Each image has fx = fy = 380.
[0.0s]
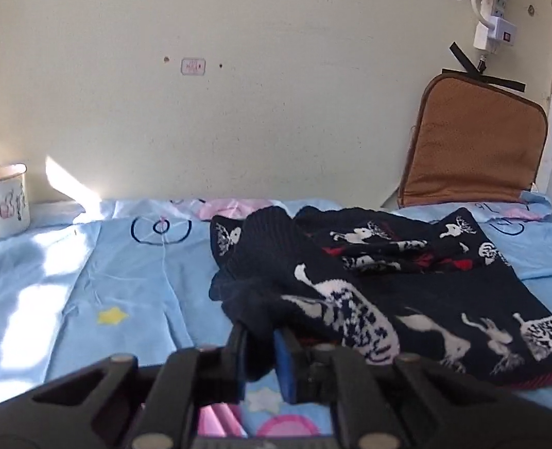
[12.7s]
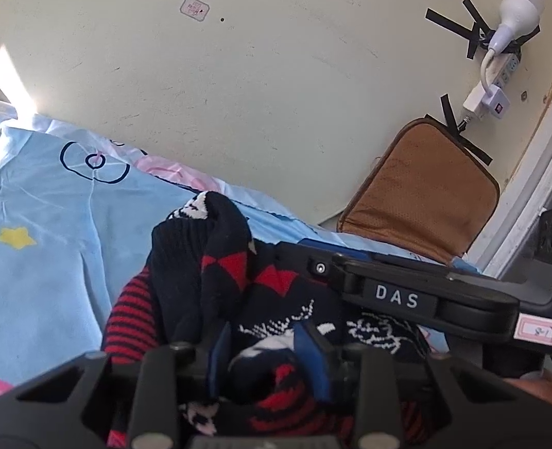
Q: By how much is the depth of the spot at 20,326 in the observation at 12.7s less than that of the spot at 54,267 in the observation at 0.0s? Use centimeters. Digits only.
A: 21.0
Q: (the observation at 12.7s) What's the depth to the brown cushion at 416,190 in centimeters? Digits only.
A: 64.3
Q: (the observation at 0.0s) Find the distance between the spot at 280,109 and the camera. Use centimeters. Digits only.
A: 54.8
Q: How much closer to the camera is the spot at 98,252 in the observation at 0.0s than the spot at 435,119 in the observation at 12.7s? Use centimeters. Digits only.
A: 20.3
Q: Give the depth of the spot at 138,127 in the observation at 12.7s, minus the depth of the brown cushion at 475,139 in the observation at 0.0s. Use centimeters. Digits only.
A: -15.4
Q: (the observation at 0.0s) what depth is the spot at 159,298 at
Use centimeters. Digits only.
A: 34.1
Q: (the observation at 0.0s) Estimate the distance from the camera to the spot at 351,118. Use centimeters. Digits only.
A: 57.7
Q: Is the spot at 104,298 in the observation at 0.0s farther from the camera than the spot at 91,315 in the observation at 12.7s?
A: yep
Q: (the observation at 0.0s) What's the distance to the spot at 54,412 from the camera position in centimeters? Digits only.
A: 6.0
